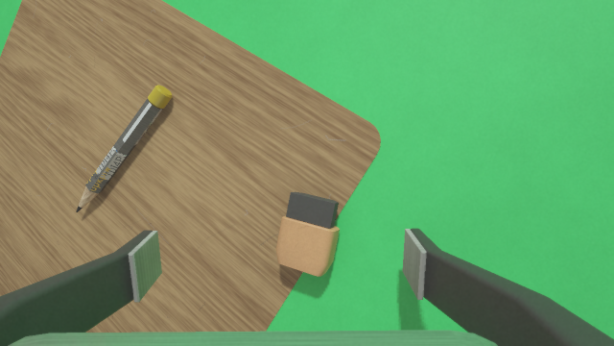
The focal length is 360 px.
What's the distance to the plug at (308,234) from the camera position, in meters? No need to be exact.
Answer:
Looks like 0.17 meters.
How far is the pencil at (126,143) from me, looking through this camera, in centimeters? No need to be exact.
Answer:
Roughly 22 centimeters from the viewpoint.
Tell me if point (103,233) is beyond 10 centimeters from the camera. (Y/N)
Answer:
Y.
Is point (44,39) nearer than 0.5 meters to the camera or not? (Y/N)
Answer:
Y.
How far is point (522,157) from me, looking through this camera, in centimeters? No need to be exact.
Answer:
Depth: 15 centimeters.
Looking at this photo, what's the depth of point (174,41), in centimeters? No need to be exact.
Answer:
Somewhere near 22 centimeters.
